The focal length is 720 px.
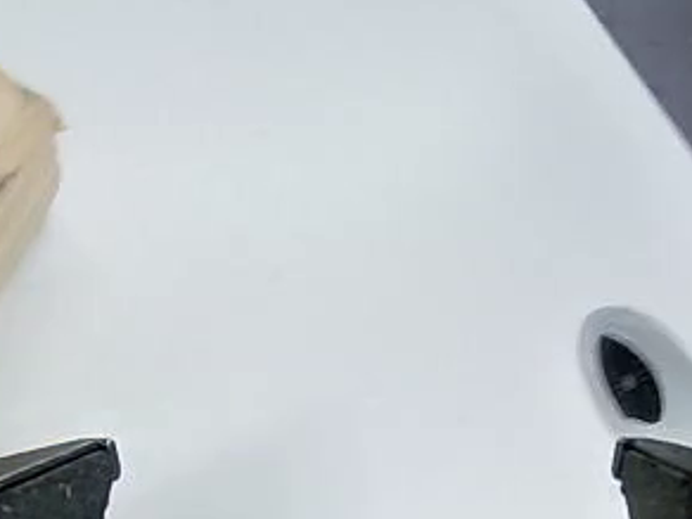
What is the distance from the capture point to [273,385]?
5.69 inches

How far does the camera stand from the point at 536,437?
171 mm

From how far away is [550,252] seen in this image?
220mm

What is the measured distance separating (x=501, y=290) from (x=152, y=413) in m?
0.106

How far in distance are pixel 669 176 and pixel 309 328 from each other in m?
0.191

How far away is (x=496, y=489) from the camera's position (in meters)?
0.156

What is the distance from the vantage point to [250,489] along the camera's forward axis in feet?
0.419

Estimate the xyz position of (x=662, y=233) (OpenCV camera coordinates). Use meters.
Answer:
(0.113, -0.009, 0.261)

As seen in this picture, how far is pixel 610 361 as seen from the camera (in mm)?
204

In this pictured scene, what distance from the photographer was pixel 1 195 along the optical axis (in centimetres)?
11.1

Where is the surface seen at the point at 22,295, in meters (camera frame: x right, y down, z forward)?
(-0.057, 0.007, 0.131)

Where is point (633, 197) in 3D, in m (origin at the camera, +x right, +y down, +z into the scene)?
(0.103, -0.021, 0.264)

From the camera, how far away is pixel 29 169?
117 mm

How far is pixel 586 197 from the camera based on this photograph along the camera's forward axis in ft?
0.812
